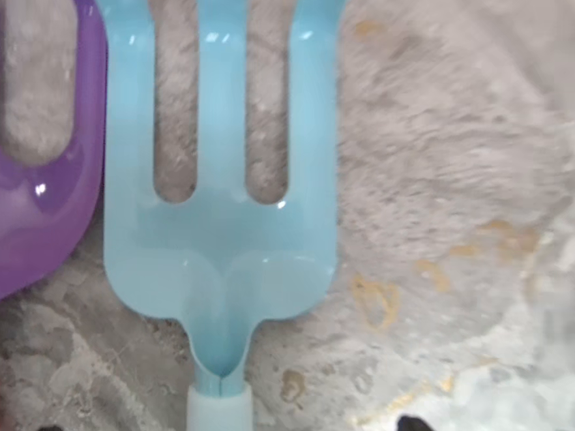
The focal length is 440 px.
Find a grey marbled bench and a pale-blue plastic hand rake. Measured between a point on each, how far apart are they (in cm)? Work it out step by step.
Grey marbled bench: at (563, 197), depth ≈ 12.8 cm
Pale-blue plastic hand rake: at (217, 210), depth ≈ 12.3 cm
Offset across the image ≈ 10.1 cm
Depth offset = 12.8 - 12.3 = 0.5 cm
Distance = sqrt(offset across the image^2 + depth offset^2) = sqrt(10.1^2 + 0.5^2) = 10.1 cm
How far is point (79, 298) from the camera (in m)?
0.127
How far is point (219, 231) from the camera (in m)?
0.122
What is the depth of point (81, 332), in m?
0.127
